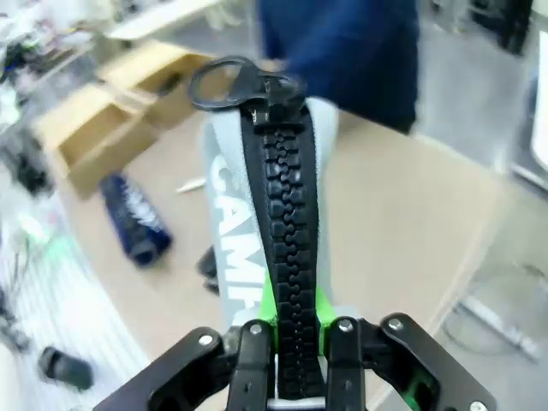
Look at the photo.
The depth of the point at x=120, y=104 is 723 mm.
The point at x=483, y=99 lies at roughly 1782 mm from the camera.
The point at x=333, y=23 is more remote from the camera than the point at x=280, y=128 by 369 mm.
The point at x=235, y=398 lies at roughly 79 mm from the camera.
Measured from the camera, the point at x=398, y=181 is 507 mm away.
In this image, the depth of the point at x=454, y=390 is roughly 70 mm.
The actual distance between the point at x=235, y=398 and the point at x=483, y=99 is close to 2431 mm.
